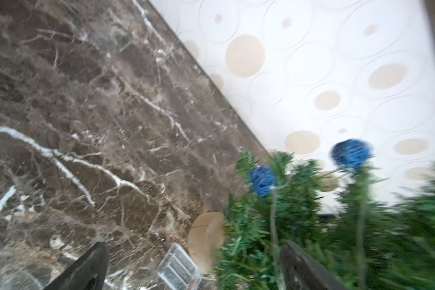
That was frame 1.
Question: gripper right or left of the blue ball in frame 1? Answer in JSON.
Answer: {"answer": "left"}

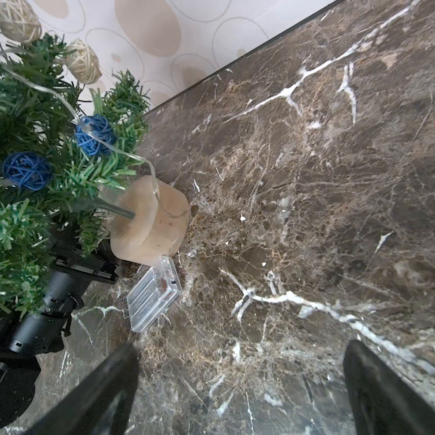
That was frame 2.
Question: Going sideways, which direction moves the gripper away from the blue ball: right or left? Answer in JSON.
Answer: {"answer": "right"}

